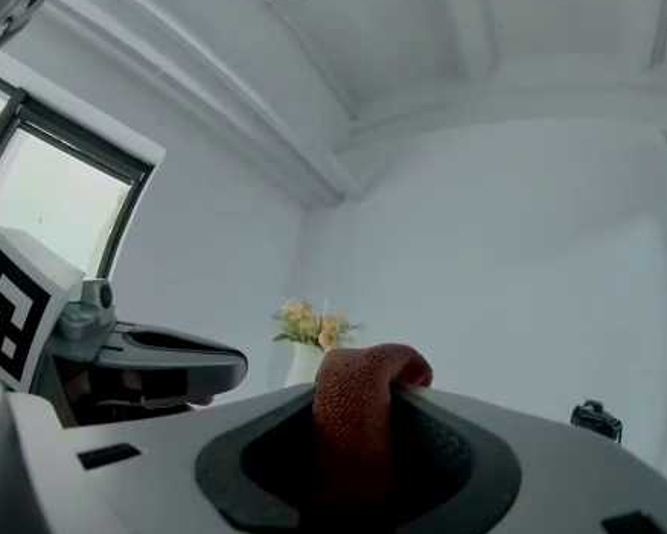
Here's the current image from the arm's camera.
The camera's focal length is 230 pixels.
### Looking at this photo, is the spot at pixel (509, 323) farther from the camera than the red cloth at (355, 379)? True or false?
true

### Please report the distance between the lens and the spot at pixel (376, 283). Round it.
1.22 metres

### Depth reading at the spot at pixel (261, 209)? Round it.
1.49 metres

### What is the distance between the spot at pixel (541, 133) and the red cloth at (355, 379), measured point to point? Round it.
1.59 metres

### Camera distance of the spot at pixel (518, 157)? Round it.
0.93 metres

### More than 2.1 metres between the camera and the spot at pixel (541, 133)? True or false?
false

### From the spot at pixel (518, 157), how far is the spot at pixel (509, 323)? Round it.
0.88 metres

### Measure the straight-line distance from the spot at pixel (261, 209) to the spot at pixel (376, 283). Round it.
0.90 metres

